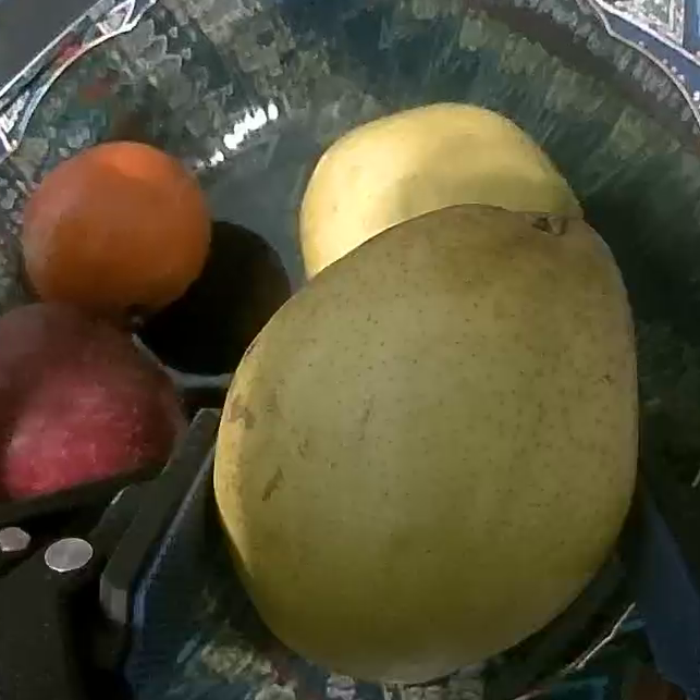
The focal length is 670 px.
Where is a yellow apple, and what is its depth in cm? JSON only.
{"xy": [413, 160], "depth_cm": 15.0}
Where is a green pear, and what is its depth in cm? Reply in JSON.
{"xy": [433, 422], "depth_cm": 7.7}
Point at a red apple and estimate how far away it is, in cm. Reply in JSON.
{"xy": [64, 402], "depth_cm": 14.3}
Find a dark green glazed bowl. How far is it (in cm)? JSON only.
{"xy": [335, 19], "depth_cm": 24.8}
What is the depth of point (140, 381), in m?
0.156
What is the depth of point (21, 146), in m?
0.214
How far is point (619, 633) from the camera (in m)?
0.136
